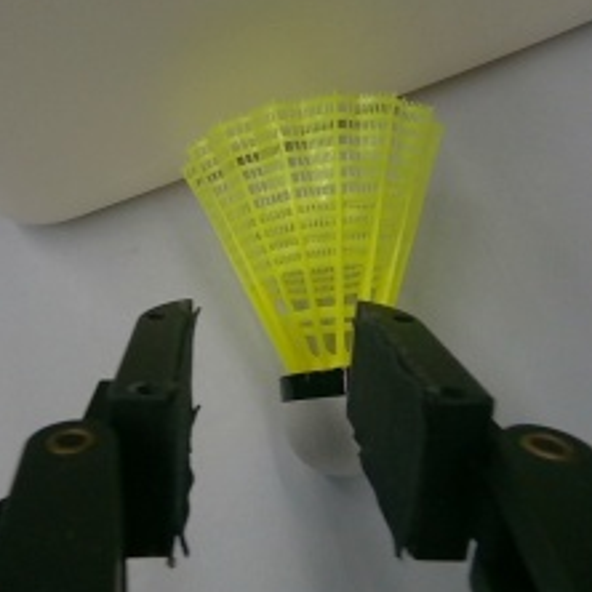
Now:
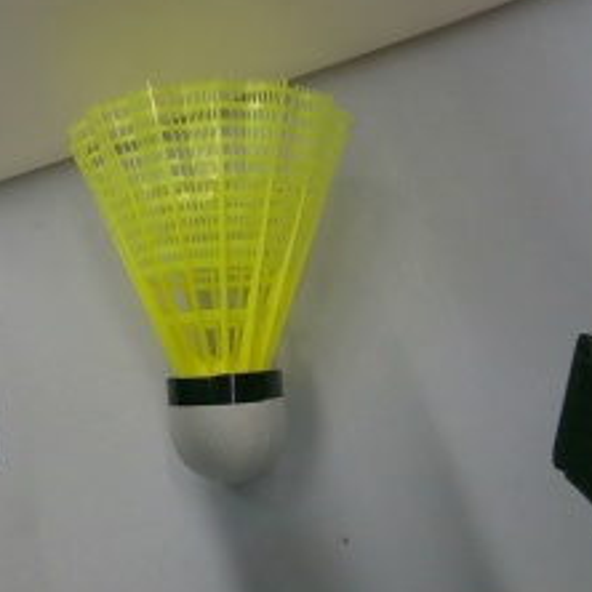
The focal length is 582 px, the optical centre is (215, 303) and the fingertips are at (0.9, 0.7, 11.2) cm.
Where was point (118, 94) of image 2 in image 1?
[241, 112]
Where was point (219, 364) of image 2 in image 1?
[334, 358]
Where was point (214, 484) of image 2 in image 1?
[321, 479]
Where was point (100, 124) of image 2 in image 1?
[222, 139]
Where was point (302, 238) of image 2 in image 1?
[407, 238]
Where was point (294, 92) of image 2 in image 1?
[401, 104]
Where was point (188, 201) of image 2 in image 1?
[307, 204]
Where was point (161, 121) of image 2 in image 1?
[283, 133]
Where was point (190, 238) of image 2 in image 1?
[309, 239]
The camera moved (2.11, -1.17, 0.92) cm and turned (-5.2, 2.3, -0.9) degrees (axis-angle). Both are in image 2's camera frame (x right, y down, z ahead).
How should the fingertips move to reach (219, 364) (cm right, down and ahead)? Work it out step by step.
Match in image 1: (334, 358)
Lens distortion: small
Without the rotation = (334, 358) rotated by (5.2, -2.3, 0.9) degrees = (309, 306)
Disparity in x = 309 - 219 = 90 px
Pixels from centre = 309 - 215 = 94 px
Depth = (focal length * move right - pixels from centre * move ahead) / disparity = (582 * 2.11 - 94 * 0.92) / 90 = (1228.02 - 86.48) / 90 = 1141.54 / 90 = 12.7 cm
Right of the camera = (x - centre x) * depth / focal length = (219 - 215) * 12.7 / 582 = 0.1 cm
Down from the camera = (y - centre y) * depth / focal length = (364 - 303) * 12.7 / 582 = 1.3 cm
Offset = (right, down, depth) - fingertips = (0.1, 1.3, 12.7) - (0.9, 0.7, 11.2) = (-0.8, 0.6, 1.5) cm
Between the fingers? maybe
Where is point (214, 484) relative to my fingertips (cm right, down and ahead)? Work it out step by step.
Match in image 1: (321, 479)
Lens distortion: small
Without the rotation = (321, 479) rotated by (5.2, -2.3, 0.9) degrees = (293, 423)
Disparity in x = 293 - 214 = 79 px
Pixels from centre = 293 - 215 = 78 px
Depth = (focal length * move right - pixels from centre * move ahead) / disparity = (582 * 2.11 - 78 * 0.92) / 79 = (1228.02 - 71.76) / 79 = 1156.26 / 79 = 14.6 cm
Right of the camera = (x - centre x) * depth / focal length = (214 - 215) * 14.6 / 582 = 0.0 cm
Down from the camera = (y - centre y) * depth / focal length = (484 - 303) * 14.6 / 582 = 4.5 cm
Offset = (right, down, depth) - fingertips = (0.0, 4.5, 14.6) - (0.9, 0.7, 11.2) = (-0.9, 3.8, 3.4) cm
Between the fingers? no
